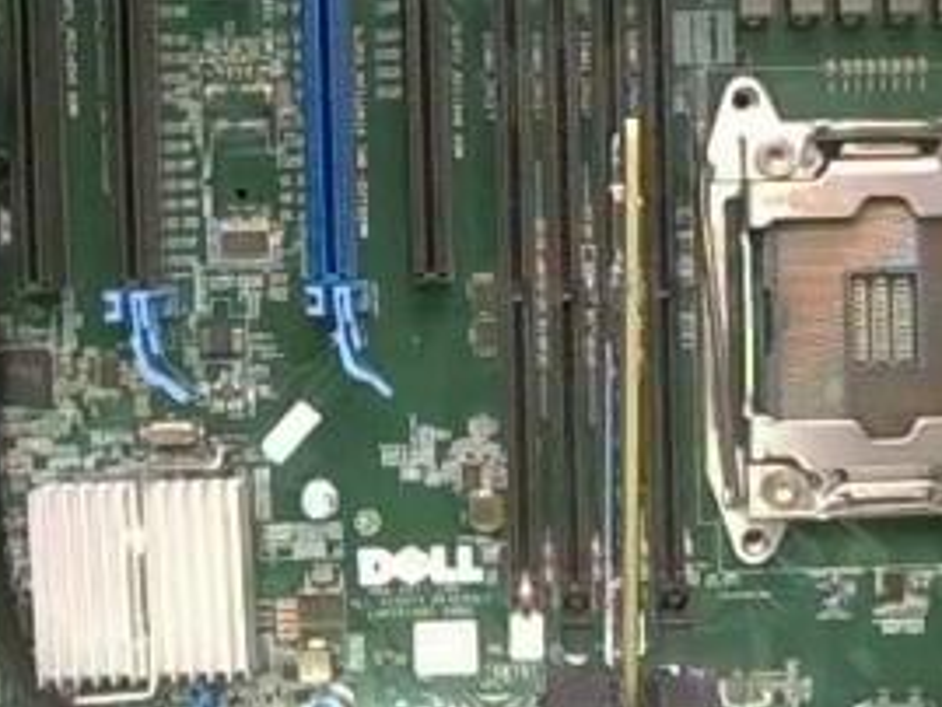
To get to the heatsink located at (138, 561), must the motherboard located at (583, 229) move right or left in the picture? Left
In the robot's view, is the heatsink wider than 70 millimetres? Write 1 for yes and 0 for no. 0
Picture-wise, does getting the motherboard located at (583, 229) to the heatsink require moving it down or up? Down
